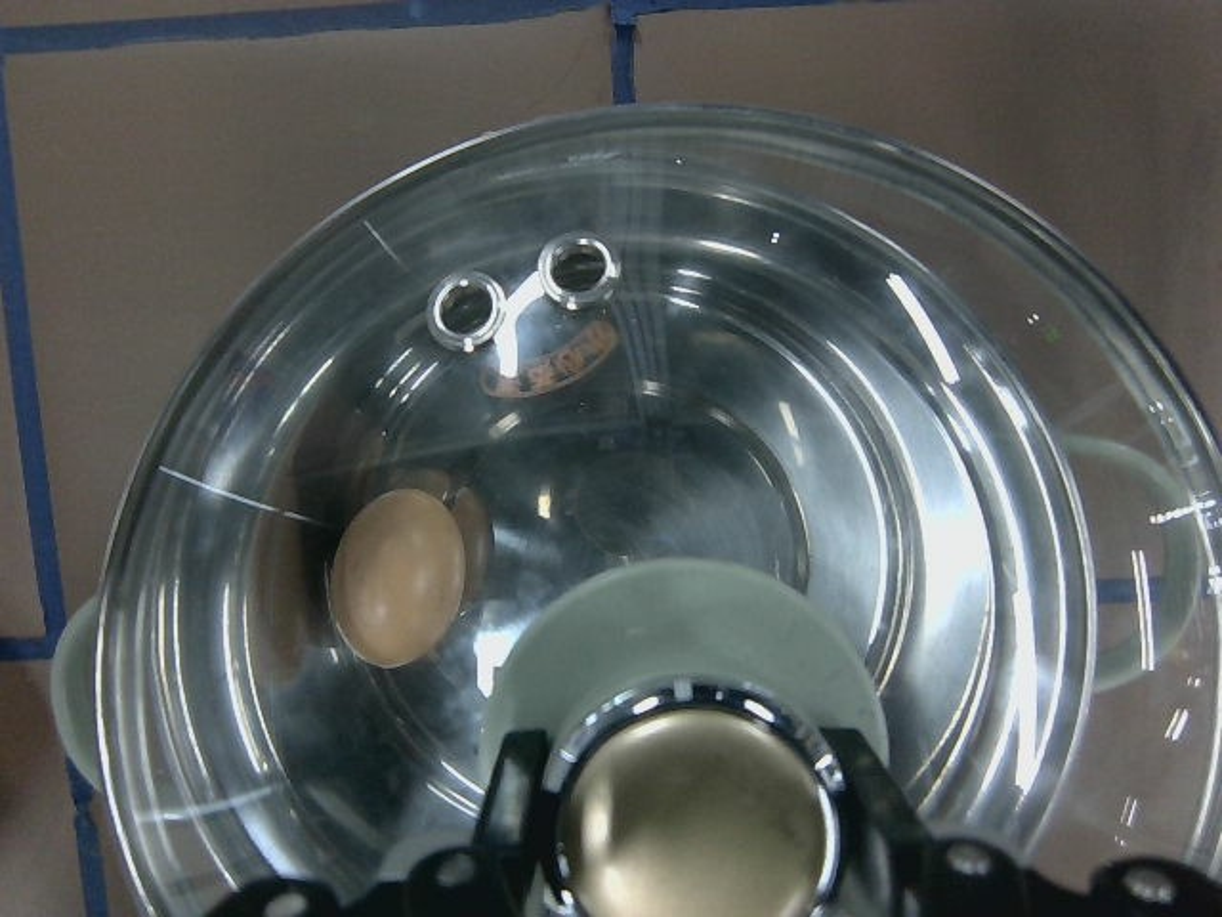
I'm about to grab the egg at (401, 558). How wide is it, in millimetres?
Maybe 41 mm.
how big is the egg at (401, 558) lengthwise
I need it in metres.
Around 0.058 m, longest side.
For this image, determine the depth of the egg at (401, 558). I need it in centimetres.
27.7 cm from the camera.
